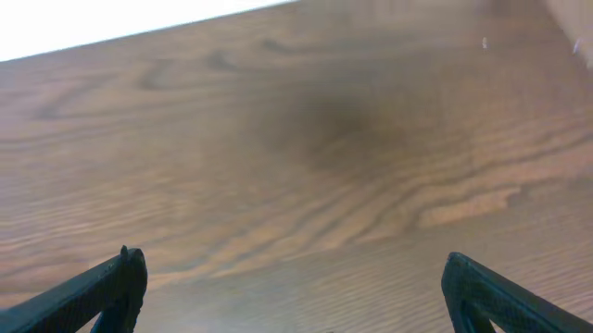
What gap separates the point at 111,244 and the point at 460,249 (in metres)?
0.370

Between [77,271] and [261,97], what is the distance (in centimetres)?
28.2

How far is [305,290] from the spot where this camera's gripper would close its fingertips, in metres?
0.225

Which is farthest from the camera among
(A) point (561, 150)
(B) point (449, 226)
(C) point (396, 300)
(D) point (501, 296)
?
(A) point (561, 150)

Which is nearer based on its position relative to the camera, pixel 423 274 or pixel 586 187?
pixel 423 274

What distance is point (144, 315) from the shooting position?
0.299 metres

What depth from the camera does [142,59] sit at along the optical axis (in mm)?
411

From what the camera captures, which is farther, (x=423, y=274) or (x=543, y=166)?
(x=543, y=166)

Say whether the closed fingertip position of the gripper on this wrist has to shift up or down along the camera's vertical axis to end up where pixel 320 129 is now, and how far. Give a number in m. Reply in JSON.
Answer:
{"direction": "up", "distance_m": 0.077}

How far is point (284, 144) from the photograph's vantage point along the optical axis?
1.170ft

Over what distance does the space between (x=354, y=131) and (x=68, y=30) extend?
0.401 metres

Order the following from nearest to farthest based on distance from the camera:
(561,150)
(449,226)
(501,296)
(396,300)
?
(501,296) < (396,300) < (449,226) < (561,150)

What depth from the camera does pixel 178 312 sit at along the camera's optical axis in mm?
299

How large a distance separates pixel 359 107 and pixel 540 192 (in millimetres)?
218

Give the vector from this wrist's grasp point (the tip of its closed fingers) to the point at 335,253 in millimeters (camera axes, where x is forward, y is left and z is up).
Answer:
(216, -44, -57)

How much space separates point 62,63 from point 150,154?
205 millimetres

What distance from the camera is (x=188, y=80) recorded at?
39.6 centimetres

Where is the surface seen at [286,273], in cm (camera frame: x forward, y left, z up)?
(30.7, 0.7, -11.1)

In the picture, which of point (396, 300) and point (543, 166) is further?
point (543, 166)

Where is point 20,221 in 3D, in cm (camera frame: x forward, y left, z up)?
(33.9, 31.1, -6.4)

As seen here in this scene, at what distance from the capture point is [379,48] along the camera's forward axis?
1.312 feet

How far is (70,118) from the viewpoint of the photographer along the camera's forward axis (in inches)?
15.09

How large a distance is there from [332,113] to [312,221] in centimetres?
13.5

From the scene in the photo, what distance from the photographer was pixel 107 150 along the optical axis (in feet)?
1.197

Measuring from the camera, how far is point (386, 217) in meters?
0.322

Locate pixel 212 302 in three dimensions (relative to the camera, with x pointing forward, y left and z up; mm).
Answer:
(300, 81, -138)

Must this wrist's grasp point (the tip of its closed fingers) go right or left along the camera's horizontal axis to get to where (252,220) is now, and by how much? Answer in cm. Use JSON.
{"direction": "left", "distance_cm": 4.5}
